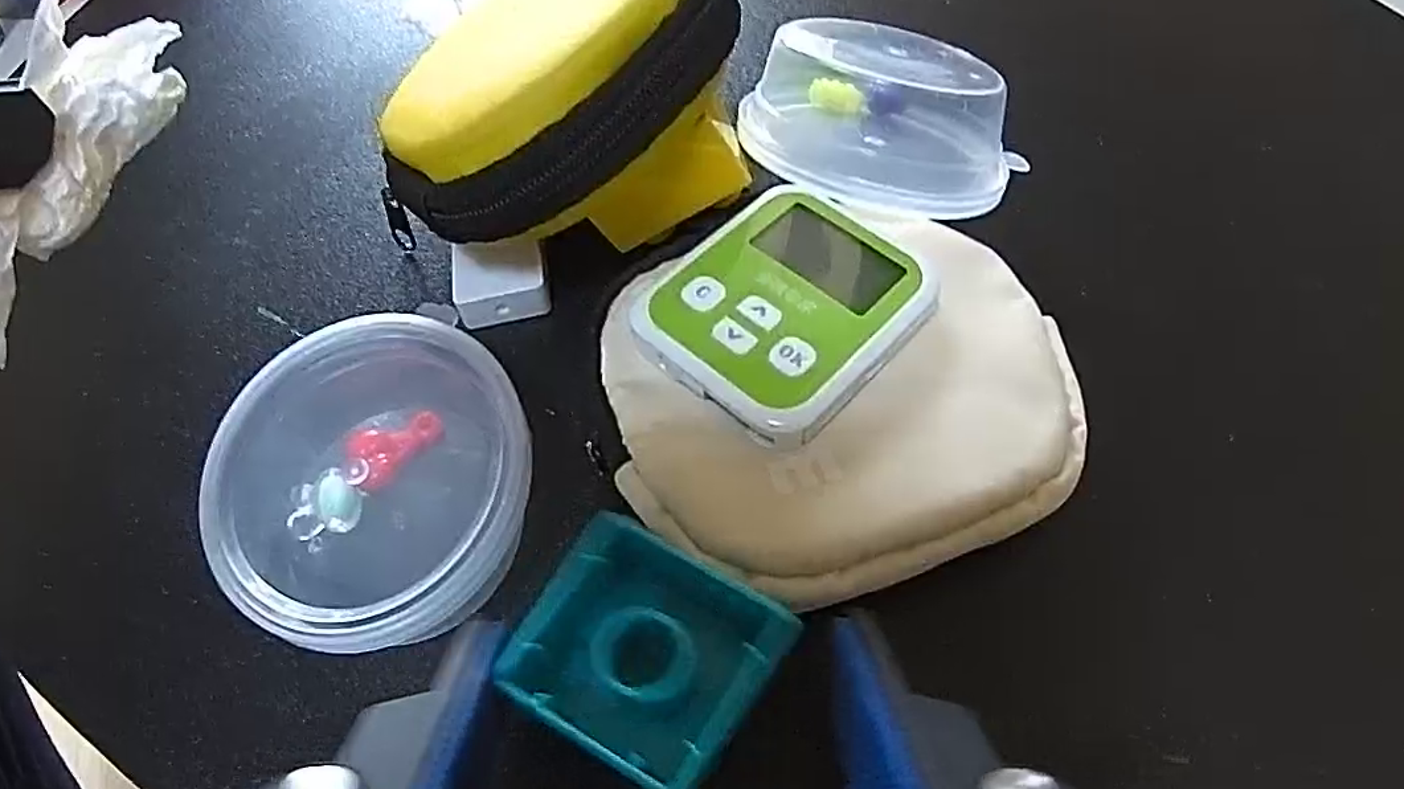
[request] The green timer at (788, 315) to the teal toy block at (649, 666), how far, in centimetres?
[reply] 6.1 centimetres.
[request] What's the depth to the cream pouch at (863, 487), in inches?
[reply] 4.9 inches.
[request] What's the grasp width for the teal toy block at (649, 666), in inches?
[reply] 1.3 inches.
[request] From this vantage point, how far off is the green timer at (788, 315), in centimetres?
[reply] 13.4 centimetres.
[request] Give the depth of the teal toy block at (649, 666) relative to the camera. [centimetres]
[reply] 11.5 centimetres.
